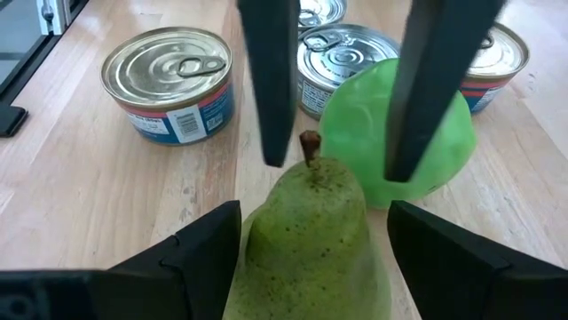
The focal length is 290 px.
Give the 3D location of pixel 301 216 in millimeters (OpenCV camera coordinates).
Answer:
(5, 16, 83)

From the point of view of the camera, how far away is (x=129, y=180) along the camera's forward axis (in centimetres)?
18.9

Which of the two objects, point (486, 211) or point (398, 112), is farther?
point (486, 211)

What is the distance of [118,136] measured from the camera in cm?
21.1

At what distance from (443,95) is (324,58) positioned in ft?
0.55

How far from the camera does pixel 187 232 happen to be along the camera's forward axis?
76mm

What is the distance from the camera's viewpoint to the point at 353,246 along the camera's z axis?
0.08 meters

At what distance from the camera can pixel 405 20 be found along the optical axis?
31.4 centimetres

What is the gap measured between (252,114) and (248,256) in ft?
0.49

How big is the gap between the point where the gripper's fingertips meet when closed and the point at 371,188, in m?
0.05

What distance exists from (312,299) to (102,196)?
0.16m

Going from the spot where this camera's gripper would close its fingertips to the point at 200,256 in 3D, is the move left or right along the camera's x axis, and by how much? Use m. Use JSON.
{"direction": "left", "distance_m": 0.031}

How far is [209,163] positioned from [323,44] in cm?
12.8

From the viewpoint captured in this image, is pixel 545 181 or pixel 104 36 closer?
pixel 545 181

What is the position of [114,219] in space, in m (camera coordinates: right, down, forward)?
(-0.104, 0.036, 0.173)

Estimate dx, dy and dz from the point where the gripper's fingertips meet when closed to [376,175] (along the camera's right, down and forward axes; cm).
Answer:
(3.5, -1.1, 3.3)

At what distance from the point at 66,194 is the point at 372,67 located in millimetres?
201

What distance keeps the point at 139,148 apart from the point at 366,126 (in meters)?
0.16

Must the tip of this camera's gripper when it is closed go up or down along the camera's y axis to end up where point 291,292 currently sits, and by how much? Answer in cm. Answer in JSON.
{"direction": "down", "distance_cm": 2.0}

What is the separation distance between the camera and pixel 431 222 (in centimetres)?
8.1

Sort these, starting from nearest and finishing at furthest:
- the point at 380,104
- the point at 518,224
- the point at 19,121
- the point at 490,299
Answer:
the point at 490,299 → the point at 380,104 → the point at 518,224 → the point at 19,121

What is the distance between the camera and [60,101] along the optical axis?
0.755 feet

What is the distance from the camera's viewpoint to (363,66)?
20.9 centimetres

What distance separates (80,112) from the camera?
224 millimetres

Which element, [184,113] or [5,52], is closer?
[184,113]

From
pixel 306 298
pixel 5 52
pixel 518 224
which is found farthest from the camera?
pixel 5 52

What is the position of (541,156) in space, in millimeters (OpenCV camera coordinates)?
(186, -2, 206)
